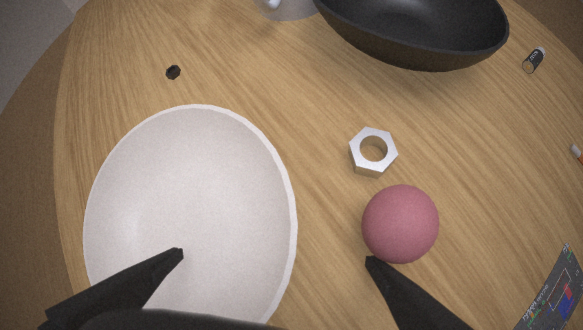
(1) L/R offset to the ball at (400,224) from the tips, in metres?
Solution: 0.056 metres right.
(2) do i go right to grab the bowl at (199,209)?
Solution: Nope.
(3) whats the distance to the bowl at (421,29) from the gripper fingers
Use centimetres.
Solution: 22.1 centimetres.
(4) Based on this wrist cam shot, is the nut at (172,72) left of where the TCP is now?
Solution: Yep.
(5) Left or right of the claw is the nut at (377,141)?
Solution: Right.
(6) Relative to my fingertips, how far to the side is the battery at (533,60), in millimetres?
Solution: 239 millimetres right.
